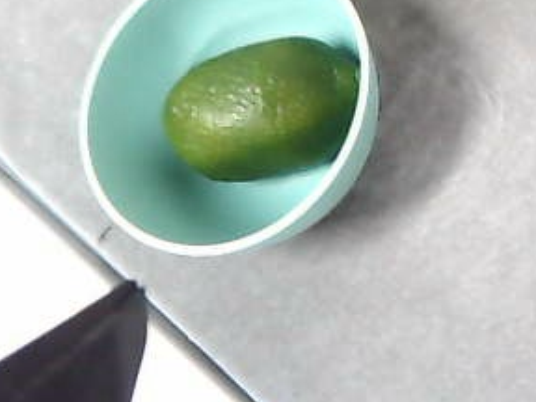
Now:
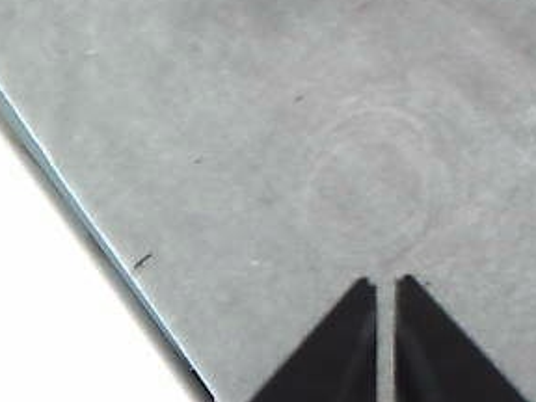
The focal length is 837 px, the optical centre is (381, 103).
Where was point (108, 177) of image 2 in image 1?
[63, 168]
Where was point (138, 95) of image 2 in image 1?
[75, 90]
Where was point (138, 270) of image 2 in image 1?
[103, 243]
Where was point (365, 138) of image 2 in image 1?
hidden
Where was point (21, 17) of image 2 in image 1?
out of view
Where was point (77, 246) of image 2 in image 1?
[46, 234]
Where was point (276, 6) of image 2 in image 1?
out of view
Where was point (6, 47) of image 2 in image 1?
out of view
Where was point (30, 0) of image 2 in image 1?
out of view
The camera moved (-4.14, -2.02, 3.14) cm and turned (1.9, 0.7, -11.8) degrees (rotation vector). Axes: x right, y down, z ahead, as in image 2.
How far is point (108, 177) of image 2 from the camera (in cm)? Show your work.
Same point in image 1: (63, 168)
Lens distortion: small
With the camera's turn undone = (63, 168) rotated by (-1.9, -0.7, 11.8) degrees = (41, 128)
Shift in x = 41 - 108 = -67 px
Pixels from centre = 41 - 381 = -340 px
Depth = (focal length * move right - pixels from centre * move ahead) / shift = (837 * (-4.14) - (-340) * 3.14) / (-67) = (-3465.18 - (-1067.6)) / (-67) = -2397.58 / (-67) = 35.8 cm
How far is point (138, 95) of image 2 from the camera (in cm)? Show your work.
Same point in image 1: (75, 90)
Lens distortion: small
With the camera's turn undone = (75, 90) rotated by (-1.9, -0.7, 11.8) degrees = (70, 54)
Shift in x = 70 - 138 = -68 px
Pixels from centre = 70 - 381 = -311 px
Depth = (focal length * move right - pixels from centre * move ahead) / shift = (837 * (-4.14) - (-311) * 3.14) / (-68) = (-3465.18 - (-976.54)) / (-68) = -2488.64 / (-68) = 36.6 cm
